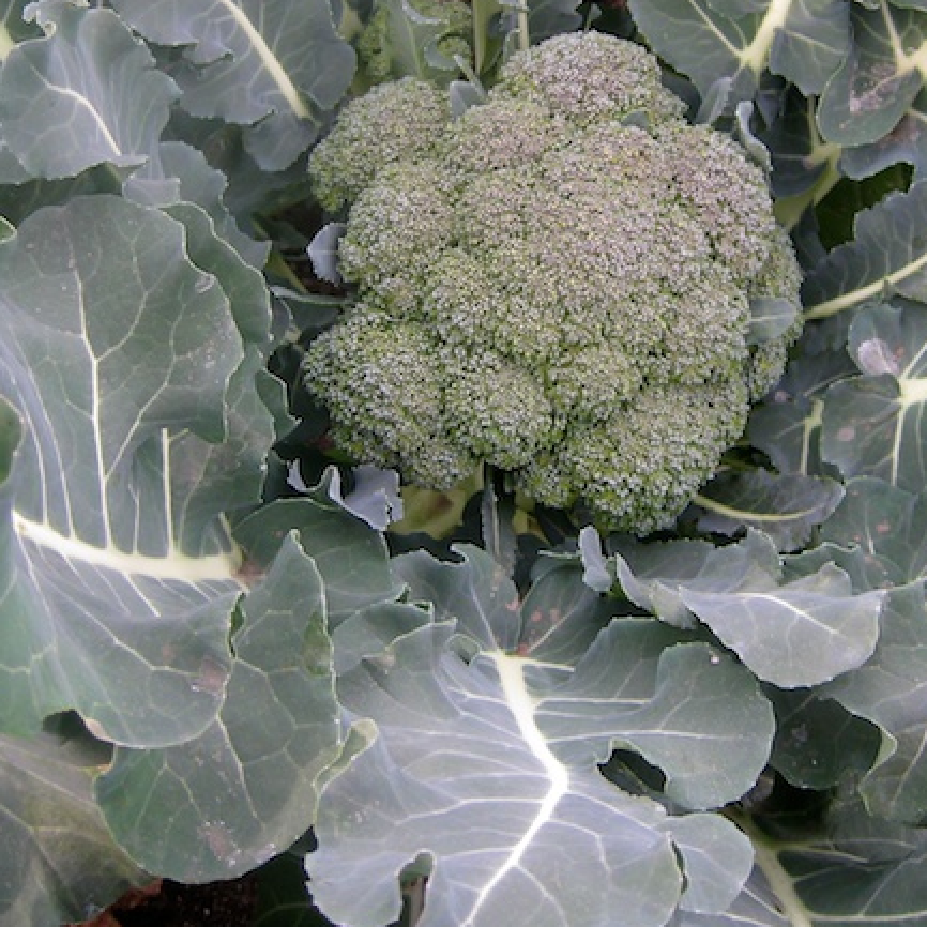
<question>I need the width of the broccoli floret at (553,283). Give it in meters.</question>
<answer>Around 0.149 m, I'd say.</answer>
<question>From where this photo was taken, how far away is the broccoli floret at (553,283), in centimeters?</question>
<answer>It's about 63.4 cm away.</answer>
